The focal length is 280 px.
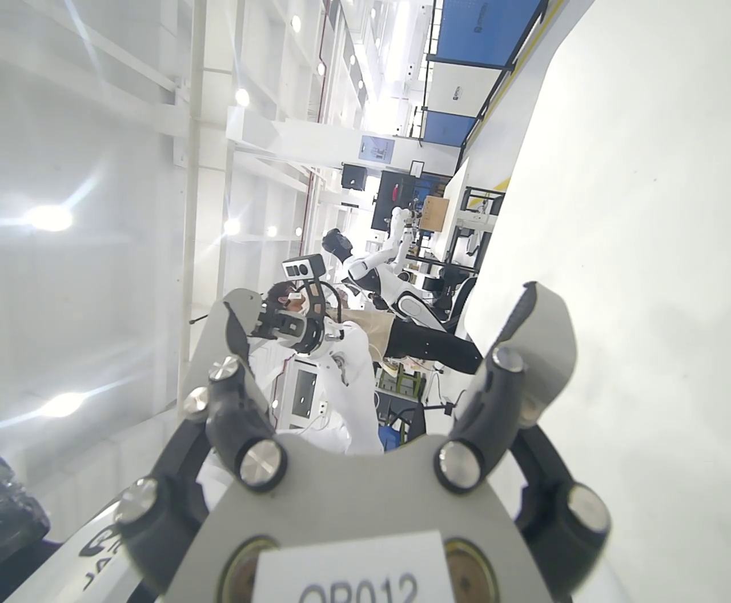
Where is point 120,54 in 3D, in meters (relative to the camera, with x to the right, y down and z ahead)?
(-2.594, -2.390, 2.603)

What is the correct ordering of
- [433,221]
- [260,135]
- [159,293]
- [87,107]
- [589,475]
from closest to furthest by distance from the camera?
[589,475]
[433,221]
[87,107]
[159,293]
[260,135]

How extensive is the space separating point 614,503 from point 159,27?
16.007 ft

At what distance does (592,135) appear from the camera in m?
0.315

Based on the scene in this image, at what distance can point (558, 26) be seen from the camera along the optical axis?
6.709 ft

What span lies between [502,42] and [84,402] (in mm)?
6155

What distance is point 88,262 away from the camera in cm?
271.1

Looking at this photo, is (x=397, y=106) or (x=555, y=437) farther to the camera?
(x=397, y=106)

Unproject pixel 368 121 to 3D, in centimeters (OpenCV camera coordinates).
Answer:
(-3.5, -346.7, 539.3)

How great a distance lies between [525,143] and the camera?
1.727ft

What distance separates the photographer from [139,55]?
2796mm

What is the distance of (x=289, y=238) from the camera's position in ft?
16.802

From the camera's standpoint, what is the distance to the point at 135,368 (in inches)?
132.40

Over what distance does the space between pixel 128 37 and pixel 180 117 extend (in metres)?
0.764

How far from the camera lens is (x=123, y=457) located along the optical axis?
336.8 cm

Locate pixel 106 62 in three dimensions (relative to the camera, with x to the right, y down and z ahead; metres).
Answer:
(-2.717, -2.287, 2.576)

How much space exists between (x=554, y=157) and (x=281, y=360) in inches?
219.76

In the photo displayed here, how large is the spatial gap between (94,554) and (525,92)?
3.542 meters

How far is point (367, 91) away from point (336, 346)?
21.107 ft

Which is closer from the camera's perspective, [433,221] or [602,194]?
[602,194]

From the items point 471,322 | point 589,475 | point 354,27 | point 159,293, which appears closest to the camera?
point 589,475

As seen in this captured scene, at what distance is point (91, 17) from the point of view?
2.371 m

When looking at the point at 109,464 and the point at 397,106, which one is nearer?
the point at 109,464
